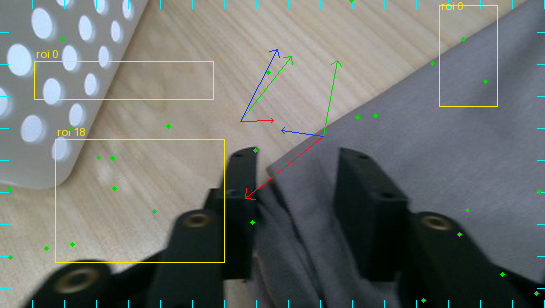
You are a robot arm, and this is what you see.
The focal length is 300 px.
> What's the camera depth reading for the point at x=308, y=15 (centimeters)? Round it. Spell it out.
sixteen centimetres
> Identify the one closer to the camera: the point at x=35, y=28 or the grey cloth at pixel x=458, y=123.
the point at x=35, y=28
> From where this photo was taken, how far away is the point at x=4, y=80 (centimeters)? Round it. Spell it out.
eight centimetres
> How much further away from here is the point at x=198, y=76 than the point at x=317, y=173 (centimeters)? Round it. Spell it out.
four centimetres
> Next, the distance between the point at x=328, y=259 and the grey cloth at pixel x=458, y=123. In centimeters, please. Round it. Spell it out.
seven centimetres
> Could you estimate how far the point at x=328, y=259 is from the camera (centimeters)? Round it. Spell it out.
nine centimetres
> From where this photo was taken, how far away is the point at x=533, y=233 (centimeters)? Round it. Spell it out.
ten centimetres
